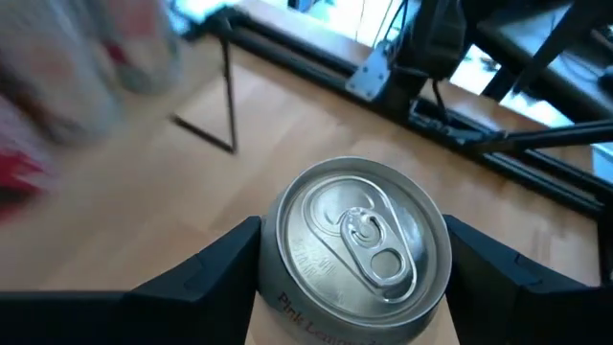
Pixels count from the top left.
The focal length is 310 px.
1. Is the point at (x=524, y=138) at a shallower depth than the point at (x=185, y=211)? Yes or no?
No.
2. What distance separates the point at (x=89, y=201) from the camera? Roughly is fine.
About 355 mm.
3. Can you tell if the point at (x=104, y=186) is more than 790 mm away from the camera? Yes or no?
No.
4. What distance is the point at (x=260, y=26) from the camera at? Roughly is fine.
About 582 mm.
